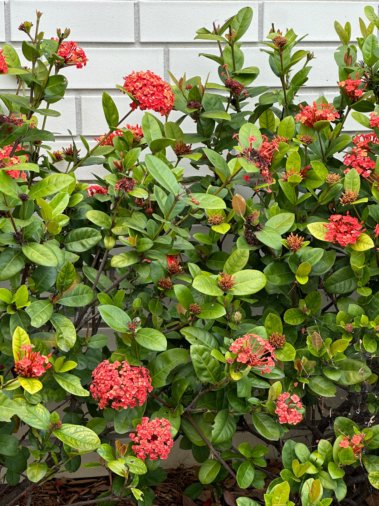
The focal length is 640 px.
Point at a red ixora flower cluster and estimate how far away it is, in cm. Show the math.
Position in the image: (120, 384)
Opposite edges: (91, 383), (152, 387)
Span in pixels = √((152 - 91)² + (387 - 383)²) = 61 px
Actual span ≈ 8.8 cm
Distance = focal length · actual span / span in pixels = 640 · 8.8 / 61 = 92.3 cm
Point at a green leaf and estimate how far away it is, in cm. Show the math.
Position in the image: (78, 437)
Opposite edges: (55, 429), (99, 445)
Span in pixels = √((99 - 55)² + (445 - 429)²) = 47 px
Actual span ≈ 6.6 cm
Distance = focal length · actual span / span in pixels = 640 · 6.6 / 47 = 89.9 cm
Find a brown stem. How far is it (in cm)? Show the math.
Position in the image: (211, 447)
Opposite edges: (185, 415), (236, 478)
Span in pixels = √((236 - 185)² + (478 - 415)²) = 81 px
Actual span ≈ 12.9 cm
Distance = focal length · actual span / span in pixels = 640 · 12.9 / 81 = 101.9 cm
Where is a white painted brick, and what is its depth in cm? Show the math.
Position in the image: (208, 65)
Opposite edges: (170, 61), (278, 79)
Span in pixels = √((278 - 170)² + (79 - 61)²) = 109 px
Actual span ≈ 23.6 cm
Distance = focal length · actual span / span in pixels = 640 · 23.6 / 109 = 138.6 cm
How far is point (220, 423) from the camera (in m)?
0.985
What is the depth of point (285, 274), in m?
1.040
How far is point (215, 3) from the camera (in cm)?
136.1
